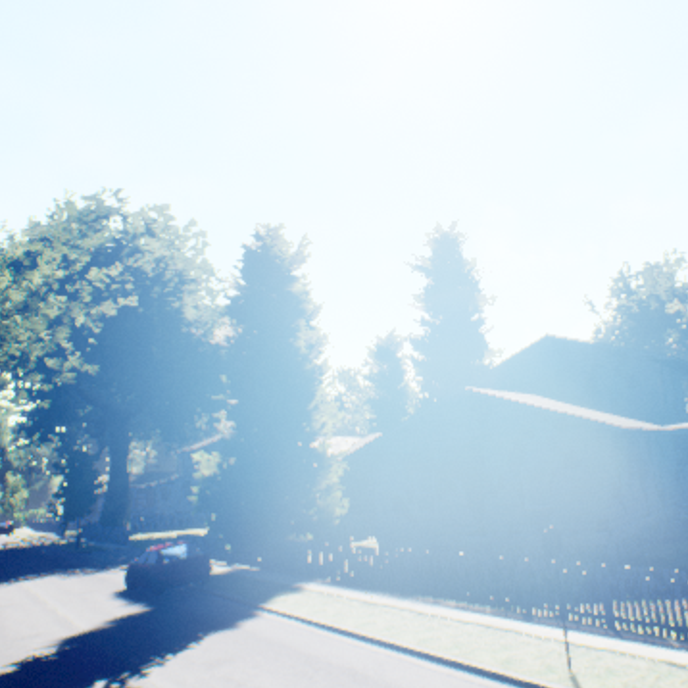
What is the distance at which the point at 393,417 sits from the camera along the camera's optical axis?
6238cm

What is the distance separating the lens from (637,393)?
98.6ft

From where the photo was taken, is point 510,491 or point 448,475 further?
point 448,475

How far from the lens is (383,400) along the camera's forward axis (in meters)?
61.8

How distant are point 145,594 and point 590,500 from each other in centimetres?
1719

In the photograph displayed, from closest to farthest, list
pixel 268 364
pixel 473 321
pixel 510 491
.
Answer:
pixel 510 491
pixel 268 364
pixel 473 321

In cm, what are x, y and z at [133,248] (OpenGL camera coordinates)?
(-1878, 896, -5994)

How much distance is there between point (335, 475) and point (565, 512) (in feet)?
35.9

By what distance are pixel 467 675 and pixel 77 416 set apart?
6002 centimetres

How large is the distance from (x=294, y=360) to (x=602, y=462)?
1486 cm

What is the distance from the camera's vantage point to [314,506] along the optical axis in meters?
30.3

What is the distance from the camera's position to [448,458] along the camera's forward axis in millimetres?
25690

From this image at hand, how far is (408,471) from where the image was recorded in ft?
88.4

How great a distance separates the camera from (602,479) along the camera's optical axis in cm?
2139

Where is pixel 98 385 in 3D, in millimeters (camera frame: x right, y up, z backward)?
(-23235, -3669, -66365)

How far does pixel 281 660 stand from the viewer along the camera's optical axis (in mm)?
14703

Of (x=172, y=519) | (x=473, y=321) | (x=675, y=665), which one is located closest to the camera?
(x=675, y=665)

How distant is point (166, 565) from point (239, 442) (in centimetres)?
635

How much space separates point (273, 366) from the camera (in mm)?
29152

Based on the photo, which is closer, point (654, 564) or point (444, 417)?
point (654, 564)

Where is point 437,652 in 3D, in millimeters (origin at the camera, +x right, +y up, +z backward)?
(2019, -6191, -13258)

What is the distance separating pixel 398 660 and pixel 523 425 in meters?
12.1

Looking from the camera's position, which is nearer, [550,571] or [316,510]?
[550,571]
